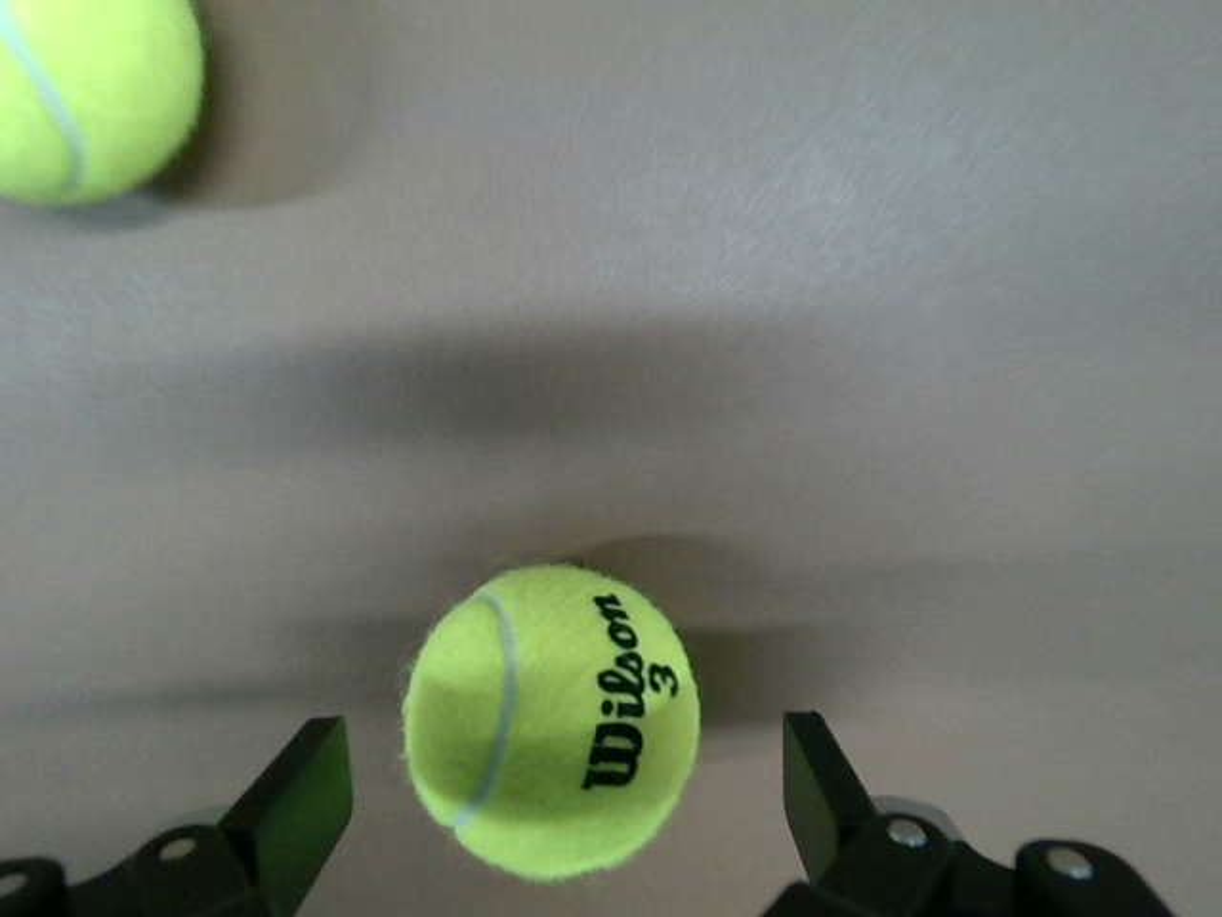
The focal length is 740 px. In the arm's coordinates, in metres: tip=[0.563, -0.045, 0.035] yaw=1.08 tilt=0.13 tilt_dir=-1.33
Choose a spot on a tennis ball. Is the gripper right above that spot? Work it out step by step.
Tennis ball: pixel (554, 705)
Spot straight below the gripper: (566, 730)
Error right in the picture ≈ 0.000 m
Error up in the picture ≈ 0.015 m
Picture right, in the arm's axes = (cos(yaw), sin(yaw)) = (cos(1.08), sin(1.08)) = (0.471, 0.882)
Picture up, in the arm's axes = (-sin(yaw), cos(yaw)) = (-0.882, 0.471)
Move = error right · picture right + error up · picture up = 0.000 · (0.471, 0.882) + 0.015 · (-0.882, 0.471) = (-0.013, 0.007) m
Target = tip + move = (0.563, -0.045) + (-0.013, 0.007) = (0.550, -0.038) m
Distance to move = √((-0.013)² + 0.007²) = 0.015 m
Lined up (within 0.02 m)? 0.015 < 0.02, so yes
